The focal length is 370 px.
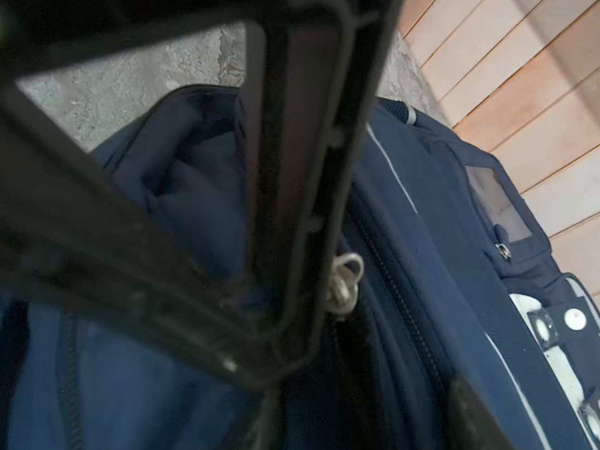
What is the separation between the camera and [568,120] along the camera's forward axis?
1.354 ft

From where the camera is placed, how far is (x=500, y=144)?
0.488m

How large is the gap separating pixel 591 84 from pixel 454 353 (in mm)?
465

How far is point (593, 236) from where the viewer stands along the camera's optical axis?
0.404 meters

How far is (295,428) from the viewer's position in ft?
0.282

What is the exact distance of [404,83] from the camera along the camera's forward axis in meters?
0.490

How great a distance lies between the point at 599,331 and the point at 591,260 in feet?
0.536

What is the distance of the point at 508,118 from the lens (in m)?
0.474

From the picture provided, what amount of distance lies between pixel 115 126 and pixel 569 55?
0.498m

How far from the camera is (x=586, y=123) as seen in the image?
0.396 metres

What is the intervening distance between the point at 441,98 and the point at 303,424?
56.8cm

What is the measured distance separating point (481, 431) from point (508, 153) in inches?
19.66

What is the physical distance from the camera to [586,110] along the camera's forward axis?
0.395 meters

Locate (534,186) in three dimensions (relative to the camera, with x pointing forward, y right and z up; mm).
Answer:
(453, 316, 48)

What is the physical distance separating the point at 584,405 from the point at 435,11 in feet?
1.775

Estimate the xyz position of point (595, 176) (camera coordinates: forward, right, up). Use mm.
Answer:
(395, 358, 54)

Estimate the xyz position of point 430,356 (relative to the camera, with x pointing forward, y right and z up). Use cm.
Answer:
(10.1, 3.6, -3.3)

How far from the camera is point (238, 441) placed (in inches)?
2.91
